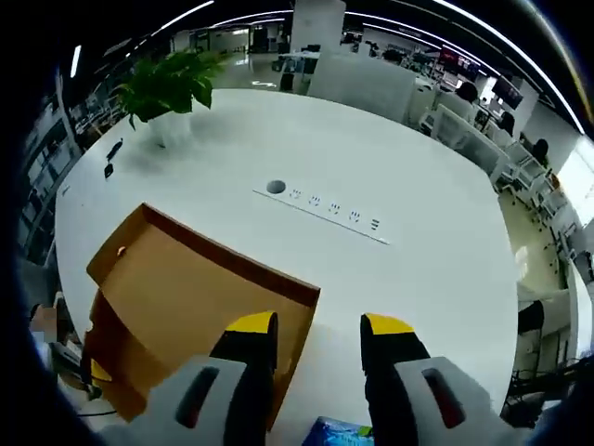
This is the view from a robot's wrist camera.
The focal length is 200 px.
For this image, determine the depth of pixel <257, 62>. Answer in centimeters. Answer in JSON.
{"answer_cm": 337.2}

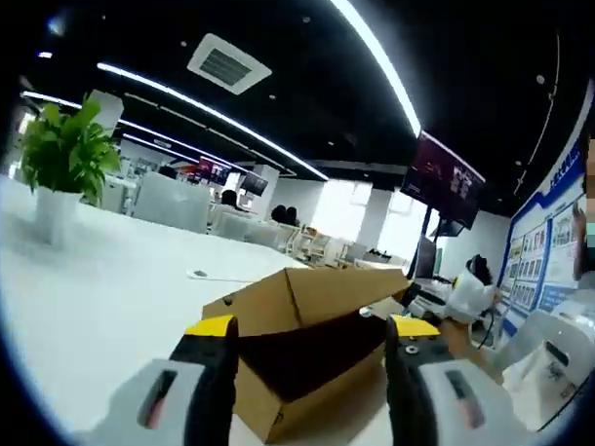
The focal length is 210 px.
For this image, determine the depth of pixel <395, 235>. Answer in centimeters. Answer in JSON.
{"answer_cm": 454.6}

